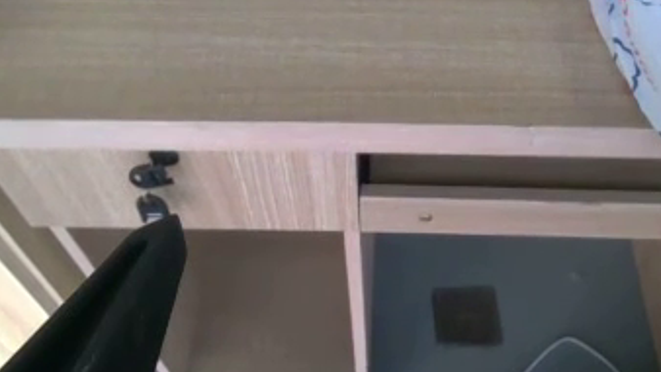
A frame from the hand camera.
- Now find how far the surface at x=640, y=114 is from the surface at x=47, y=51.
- 431 mm.
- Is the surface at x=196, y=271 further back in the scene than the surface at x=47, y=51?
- Yep.
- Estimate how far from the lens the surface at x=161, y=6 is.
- 533 mm.
